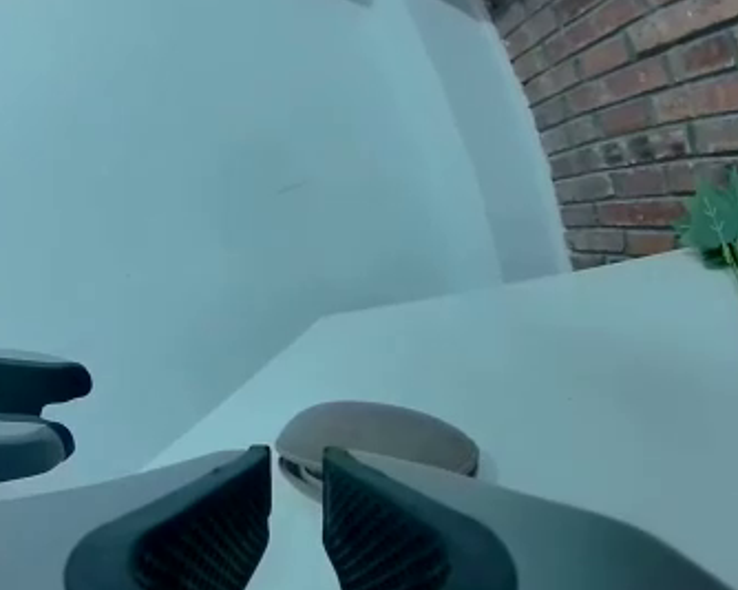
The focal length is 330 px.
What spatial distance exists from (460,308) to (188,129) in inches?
28.17

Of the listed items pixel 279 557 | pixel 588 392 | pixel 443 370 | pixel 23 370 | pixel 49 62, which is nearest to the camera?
pixel 23 370

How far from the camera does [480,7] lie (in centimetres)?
65.1

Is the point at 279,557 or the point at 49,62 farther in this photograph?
the point at 49,62

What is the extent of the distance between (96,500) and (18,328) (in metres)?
1.042

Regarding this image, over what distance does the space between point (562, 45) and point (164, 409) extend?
125.3 centimetres

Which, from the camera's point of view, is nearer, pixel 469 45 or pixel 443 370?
pixel 443 370

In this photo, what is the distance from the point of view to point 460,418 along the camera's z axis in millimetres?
311

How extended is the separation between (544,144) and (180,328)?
0.980 meters

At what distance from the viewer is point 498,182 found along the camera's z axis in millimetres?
737

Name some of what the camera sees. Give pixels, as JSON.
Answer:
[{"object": "case", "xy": [378, 436]}]

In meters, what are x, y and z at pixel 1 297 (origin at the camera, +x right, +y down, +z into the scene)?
(-0.990, 0.018, 0.571)

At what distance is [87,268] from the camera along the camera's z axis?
642 mm

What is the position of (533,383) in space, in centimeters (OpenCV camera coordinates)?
(16.4, 8.6, 32.3)

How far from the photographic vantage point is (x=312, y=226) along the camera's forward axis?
2.581 feet

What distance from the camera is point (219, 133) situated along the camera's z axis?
68.7 cm

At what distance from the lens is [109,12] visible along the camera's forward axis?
0.535m

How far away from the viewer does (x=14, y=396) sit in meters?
0.141
